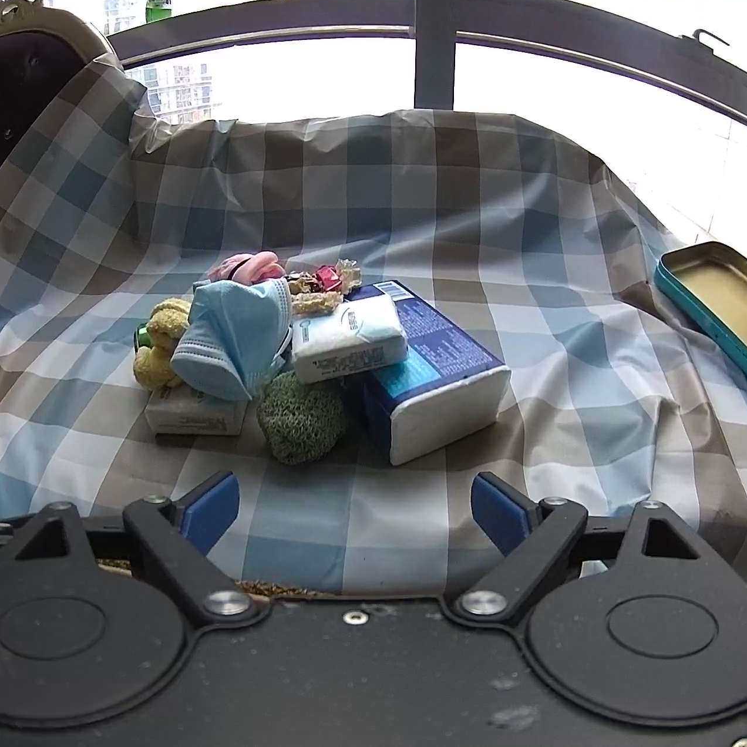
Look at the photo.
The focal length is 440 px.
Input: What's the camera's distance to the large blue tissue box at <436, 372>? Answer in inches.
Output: 11.5 inches
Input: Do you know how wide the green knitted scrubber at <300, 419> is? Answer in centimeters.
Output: 5.9 centimeters
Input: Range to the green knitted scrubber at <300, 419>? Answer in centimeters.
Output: 28.0 centimeters
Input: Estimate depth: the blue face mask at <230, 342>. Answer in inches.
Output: 11.1 inches
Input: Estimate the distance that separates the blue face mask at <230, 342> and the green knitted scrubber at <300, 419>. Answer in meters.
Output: 0.068 meters
